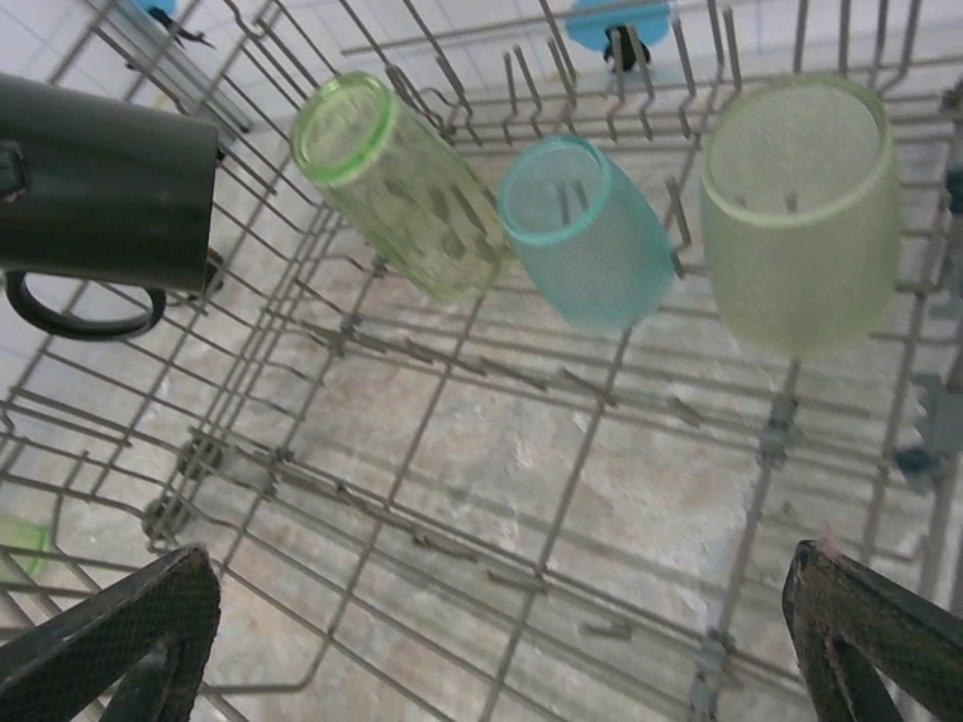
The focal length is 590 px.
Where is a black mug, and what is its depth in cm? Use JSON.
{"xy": [106, 179], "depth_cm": 22.8}
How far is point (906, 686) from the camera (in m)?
0.067
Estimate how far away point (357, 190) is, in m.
0.294
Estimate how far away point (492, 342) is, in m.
0.416
